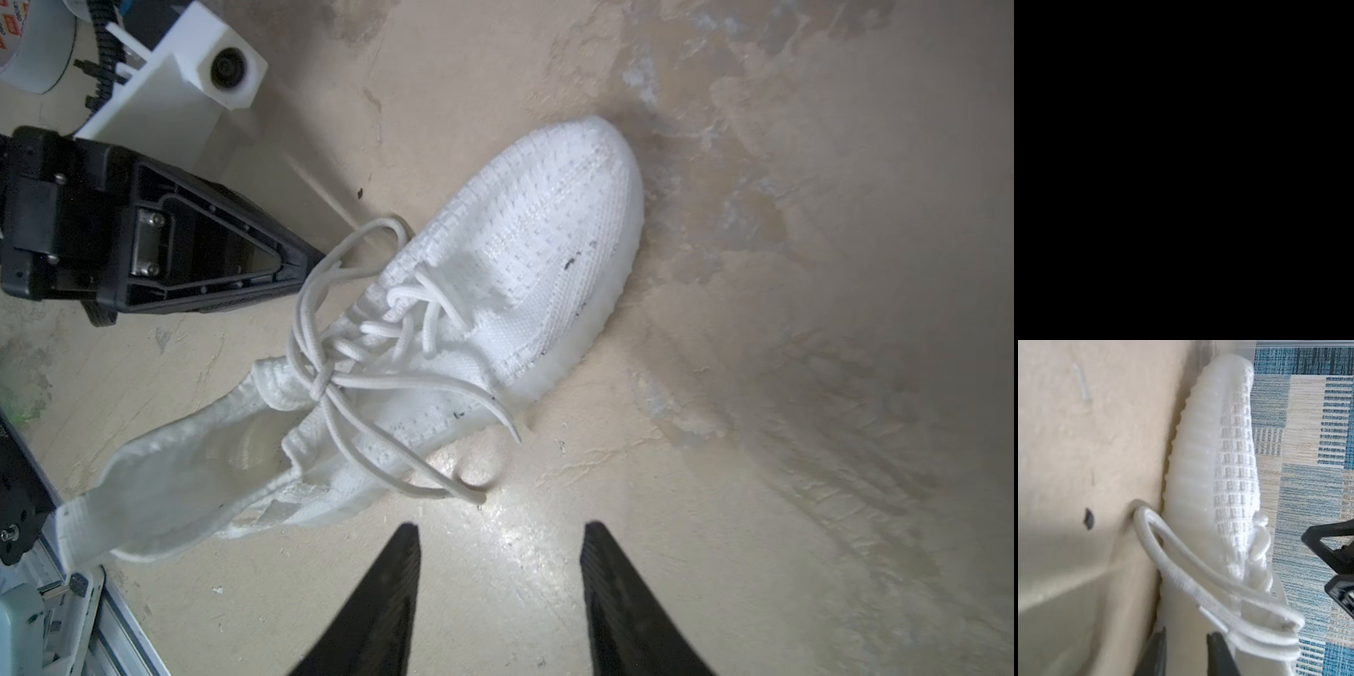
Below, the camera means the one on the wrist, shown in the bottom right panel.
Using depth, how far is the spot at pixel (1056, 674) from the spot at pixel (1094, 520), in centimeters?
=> Best guess: 3.8 centimeters.
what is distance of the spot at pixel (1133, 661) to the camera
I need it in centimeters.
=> Its depth is about 12.9 centimeters.
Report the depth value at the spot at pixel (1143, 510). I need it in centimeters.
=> That's 10.8 centimeters.
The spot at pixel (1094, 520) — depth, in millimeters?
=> 82 millimeters, roughly.
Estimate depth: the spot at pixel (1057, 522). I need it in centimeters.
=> 6.7 centimeters or so.
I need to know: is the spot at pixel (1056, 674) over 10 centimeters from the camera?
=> no
